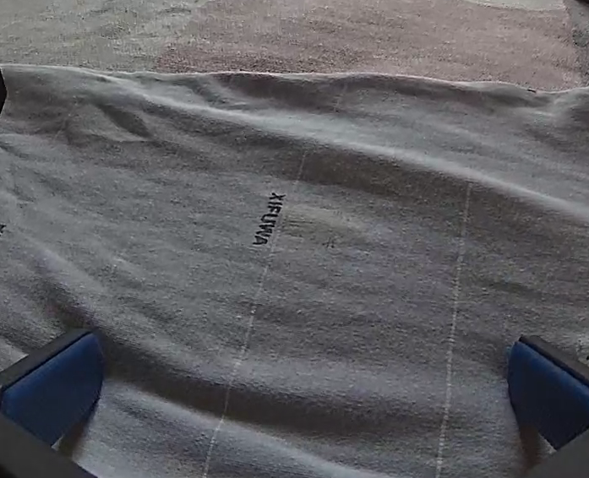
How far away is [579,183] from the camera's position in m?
0.19

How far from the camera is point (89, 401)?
134 mm

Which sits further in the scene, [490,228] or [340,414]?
[490,228]

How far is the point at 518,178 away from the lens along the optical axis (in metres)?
0.19

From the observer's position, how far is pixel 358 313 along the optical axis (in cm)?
15.8

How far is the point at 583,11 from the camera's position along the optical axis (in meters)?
0.28

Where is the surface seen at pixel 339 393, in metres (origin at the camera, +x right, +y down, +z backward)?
(0.010, 0.036, -0.144)

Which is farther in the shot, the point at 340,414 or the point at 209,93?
the point at 209,93

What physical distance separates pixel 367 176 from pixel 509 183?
4.4 centimetres

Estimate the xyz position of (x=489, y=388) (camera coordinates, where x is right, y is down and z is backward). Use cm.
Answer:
(4.7, 3.7, -14.5)

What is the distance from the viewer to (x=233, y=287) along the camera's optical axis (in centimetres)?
16.3

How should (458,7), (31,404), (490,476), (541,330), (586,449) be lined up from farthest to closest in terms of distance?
(458,7), (541,330), (490,476), (31,404), (586,449)

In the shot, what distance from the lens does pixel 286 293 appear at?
0.16 meters

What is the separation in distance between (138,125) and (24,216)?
0.162ft

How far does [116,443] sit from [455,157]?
131mm

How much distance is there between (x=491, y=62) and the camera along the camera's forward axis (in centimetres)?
24.4

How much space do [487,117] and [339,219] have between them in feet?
0.24

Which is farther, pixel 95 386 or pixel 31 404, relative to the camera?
pixel 95 386

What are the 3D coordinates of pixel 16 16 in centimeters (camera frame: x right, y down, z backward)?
(-13.2, -10.3, -26.3)

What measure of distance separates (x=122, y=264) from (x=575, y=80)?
0.638 feet

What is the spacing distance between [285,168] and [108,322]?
71 mm

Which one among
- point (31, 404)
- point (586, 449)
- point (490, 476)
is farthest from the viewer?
point (490, 476)

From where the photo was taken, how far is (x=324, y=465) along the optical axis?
13.3cm
